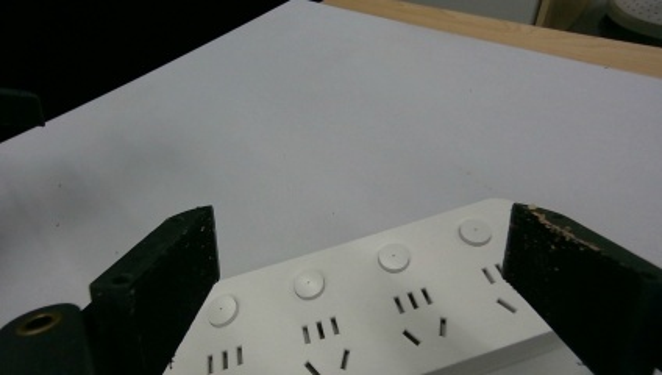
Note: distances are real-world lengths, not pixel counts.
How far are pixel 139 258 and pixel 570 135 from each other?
0.274 metres

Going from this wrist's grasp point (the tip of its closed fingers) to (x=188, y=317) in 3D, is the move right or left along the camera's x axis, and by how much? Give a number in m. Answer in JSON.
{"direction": "left", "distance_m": 0.041}

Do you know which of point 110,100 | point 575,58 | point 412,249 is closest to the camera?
point 412,249

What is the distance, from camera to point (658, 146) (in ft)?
0.723

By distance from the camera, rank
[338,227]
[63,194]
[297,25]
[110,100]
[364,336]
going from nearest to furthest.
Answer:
[364,336]
[338,227]
[63,194]
[110,100]
[297,25]

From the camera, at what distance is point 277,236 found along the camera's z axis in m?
0.215

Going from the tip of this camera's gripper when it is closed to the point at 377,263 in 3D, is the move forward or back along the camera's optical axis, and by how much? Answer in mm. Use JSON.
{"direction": "forward", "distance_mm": 47}

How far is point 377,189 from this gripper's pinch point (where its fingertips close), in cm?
11.8

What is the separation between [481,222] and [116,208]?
0.812 feet

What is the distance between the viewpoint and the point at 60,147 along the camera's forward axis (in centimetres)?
31.3

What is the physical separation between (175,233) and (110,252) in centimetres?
18.9

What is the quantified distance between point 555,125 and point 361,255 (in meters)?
0.186

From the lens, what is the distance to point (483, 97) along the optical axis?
27.8 centimetres

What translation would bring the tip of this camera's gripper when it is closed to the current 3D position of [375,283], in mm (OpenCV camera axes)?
(11, 37, 41)

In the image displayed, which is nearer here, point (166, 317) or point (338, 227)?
point (166, 317)

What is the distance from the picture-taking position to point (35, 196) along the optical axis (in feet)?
0.891

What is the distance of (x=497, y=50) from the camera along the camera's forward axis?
0.322 m

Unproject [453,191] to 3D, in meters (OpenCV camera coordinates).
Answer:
(0.079, 0.003, 0.219)

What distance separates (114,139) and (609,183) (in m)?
0.386

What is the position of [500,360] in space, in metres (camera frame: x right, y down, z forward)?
(0.070, 0.071, 0.139)

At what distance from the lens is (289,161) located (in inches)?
10.18

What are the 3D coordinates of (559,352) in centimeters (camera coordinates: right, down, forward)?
(10.3, 7.4, 15.1)

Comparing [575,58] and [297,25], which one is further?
[297,25]

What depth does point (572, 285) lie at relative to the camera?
0.071m

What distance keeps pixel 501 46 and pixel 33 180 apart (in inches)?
17.31

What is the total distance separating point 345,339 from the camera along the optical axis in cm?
13.9

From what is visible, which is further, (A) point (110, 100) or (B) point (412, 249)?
(A) point (110, 100)
